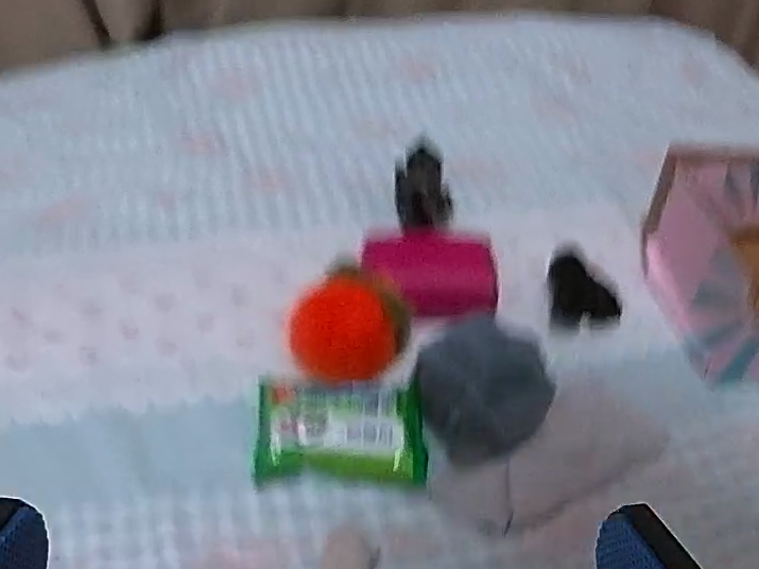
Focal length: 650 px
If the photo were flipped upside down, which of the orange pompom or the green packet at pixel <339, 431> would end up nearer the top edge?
The green packet.
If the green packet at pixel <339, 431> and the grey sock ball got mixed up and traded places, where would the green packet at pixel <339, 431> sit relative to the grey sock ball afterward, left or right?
Right.
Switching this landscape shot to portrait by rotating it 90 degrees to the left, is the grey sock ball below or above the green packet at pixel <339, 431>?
Above.
